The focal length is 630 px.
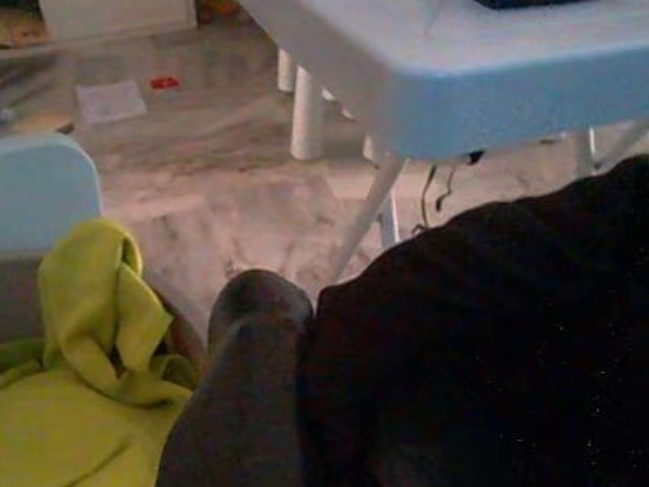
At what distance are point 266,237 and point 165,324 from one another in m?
0.953

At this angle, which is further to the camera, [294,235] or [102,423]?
[294,235]

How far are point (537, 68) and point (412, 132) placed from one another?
0.208 ft

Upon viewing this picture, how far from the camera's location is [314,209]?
4.604ft

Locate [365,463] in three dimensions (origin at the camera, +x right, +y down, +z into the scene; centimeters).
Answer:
(0.4, 2.1, 6.0)

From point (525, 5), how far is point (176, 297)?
0.863 ft

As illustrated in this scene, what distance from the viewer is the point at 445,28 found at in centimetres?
33.0

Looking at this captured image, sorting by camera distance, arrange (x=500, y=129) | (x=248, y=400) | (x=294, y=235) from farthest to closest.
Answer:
1. (x=294, y=235)
2. (x=500, y=129)
3. (x=248, y=400)

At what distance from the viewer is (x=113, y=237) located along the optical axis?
0.393 m

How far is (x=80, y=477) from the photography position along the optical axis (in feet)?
0.969

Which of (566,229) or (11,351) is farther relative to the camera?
(11,351)

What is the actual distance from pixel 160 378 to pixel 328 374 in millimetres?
331

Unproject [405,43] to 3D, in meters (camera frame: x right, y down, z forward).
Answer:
(0.039, -0.097, 0.312)

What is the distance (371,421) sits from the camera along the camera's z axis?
0.204 feet

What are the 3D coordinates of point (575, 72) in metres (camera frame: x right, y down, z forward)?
(0.117, -0.080, 0.307)

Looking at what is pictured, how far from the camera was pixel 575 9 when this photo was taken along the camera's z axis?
1.165ft

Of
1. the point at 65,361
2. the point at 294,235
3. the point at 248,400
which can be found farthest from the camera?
the point at 294,235

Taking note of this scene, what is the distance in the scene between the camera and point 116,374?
394mm

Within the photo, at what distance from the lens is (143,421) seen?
349mm

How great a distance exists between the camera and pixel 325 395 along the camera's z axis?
2.56 inches

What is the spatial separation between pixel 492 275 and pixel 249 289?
3.9 centimetres

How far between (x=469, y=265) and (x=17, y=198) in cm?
44.1

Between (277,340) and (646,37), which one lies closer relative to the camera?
(277,340)
